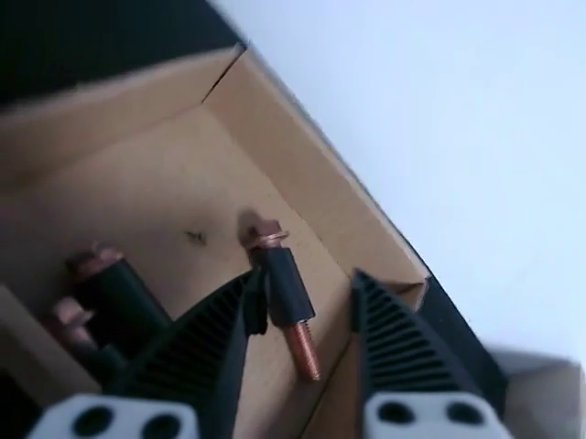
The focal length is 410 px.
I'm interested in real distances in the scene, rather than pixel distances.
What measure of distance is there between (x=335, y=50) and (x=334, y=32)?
0.039 ft

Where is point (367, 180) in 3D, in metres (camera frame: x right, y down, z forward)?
(0.061, -0.025, 0.320)

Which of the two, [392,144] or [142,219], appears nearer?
[142,219]

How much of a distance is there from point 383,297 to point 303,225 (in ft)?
0.54

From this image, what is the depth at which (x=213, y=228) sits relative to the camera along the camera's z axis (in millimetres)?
226

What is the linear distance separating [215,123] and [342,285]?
0.14 metres

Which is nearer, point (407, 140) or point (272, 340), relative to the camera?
point (272, 340)

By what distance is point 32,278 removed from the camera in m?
0.16

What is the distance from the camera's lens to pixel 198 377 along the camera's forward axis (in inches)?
3.45

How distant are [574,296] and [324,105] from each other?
214mm

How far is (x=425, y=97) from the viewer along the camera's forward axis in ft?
0.90

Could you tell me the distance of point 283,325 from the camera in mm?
213

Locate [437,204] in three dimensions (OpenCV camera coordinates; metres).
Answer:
(0.107, -0.006, 0.299)

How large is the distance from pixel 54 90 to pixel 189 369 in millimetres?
172

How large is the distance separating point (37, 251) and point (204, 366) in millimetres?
109

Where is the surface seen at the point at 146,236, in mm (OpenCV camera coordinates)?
(-67, 11, 197)

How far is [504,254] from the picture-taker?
0.29 meters

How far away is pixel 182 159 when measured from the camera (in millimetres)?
236

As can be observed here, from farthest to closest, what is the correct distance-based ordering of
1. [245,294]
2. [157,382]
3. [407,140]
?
[407,140]
[245,294]
[157,382]

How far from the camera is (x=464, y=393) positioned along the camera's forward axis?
3.18 inches

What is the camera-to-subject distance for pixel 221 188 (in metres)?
0.24

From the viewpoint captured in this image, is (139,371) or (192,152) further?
(192,152)

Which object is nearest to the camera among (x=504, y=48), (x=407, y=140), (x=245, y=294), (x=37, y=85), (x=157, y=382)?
(x=157, y=382)
